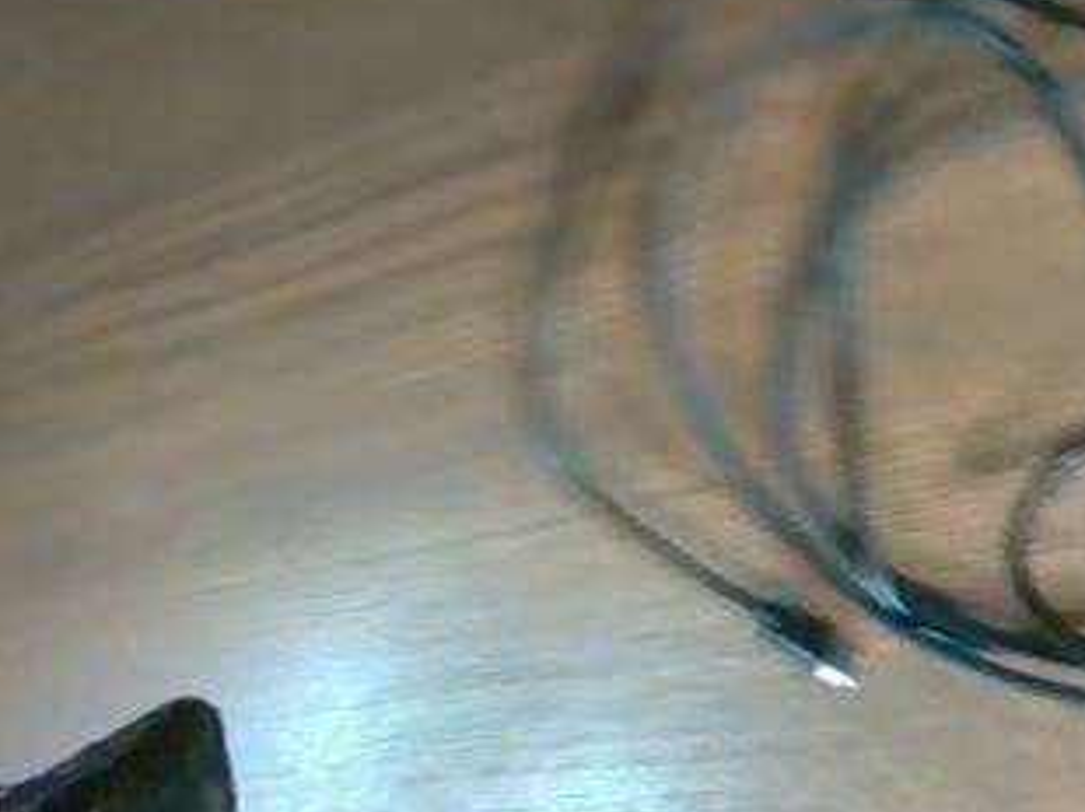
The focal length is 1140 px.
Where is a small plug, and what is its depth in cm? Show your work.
Pixel: (799, 631)
Endpoints: (768, 610), (844, 665)
Size in the image = sqrt((844 - 768)**2 + (665 - 610)**2) = 94 px
Real size ~ 2.1 cm
Depth = focal length * real size / size in the image = 1140 * 2.1 / 94 = 25.5 cm
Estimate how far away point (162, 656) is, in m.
0.343
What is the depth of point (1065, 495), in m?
0.230
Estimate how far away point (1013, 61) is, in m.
0.211
